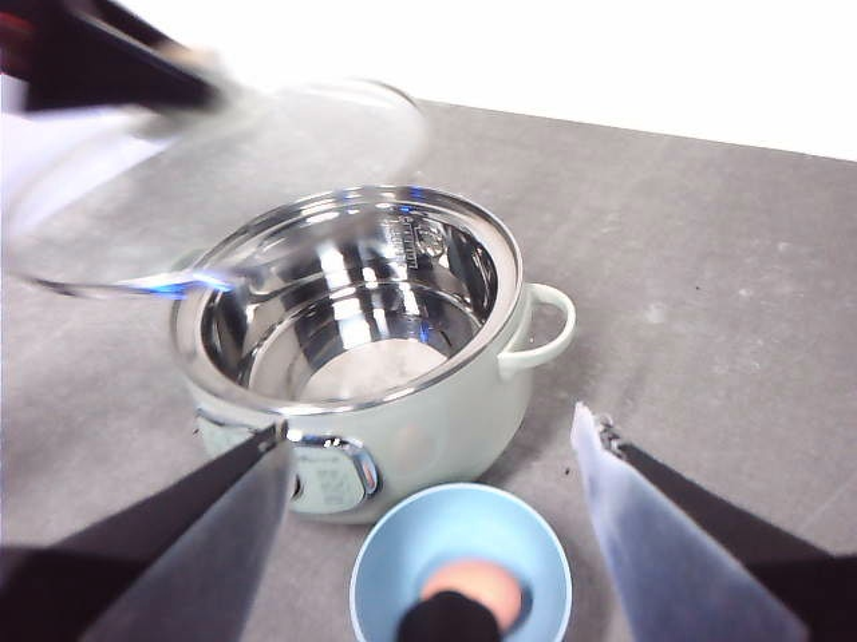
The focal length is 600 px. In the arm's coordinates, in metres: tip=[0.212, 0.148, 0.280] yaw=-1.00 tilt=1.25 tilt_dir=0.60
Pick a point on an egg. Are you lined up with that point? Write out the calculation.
Egg: at (469, 583)
Spot straight below the gripper: below the image
Offset right in the image ≈ 0.002 m
Offset up in the image ≈ 0.083 m
Image right, in the arm's axes = (cos(yaw), sin(yaw)) = (cos(-1.00), sin(-1.00)) = (0.540, -0.841)
Image up, in the arm's axes = (-sin(yaw), cos(yaw)) = (0.841, 0.540)
Move = offset right × image right + offset up × image up = 0.002 × (0.540, -0.841) + 0.083 × (0.841, 0.540) = (0.071, 0.043) m
New position = tip + move = (0.212, 0.148) + (0.071, 0.043) = (0.283, 0.191) m
Distance to move = √(0.071² + 0.043²) = 0.083 m
Lined up (within 0.02 m)? 0.083 ≥ 0.02, so no
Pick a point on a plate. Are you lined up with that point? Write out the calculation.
Plate: at (382, 563)
Spot straight below the gripper: below the image
Offset right in the image ≈ -0.049 m
Offset up in the image ≈ 0.094 m
Image right, in the arm's axes = (cos(yaw), sin(yaw)) = (cos(-1.00), sin(-1.00)) = (0.540, -0.841)
Image up, in the arm's axes = (-sin(yaw), cos(yaw)) = (0.841, 0.540)
Move = offset right × image right + offset up × image up = -0.049 × (0.540, -0.841) + 0.094 × (0.841, 0.540) = (0.053, 0.092) m
New position = tip + move = (0.212, 0.148) + (0.053, 0.092) = (0.265, 0.240) m
Distance to move = √(0.053² + 0.092²) = 0.106 m
Lined up (within 0.02 m)? 0.106 ≥ 0.02, so no
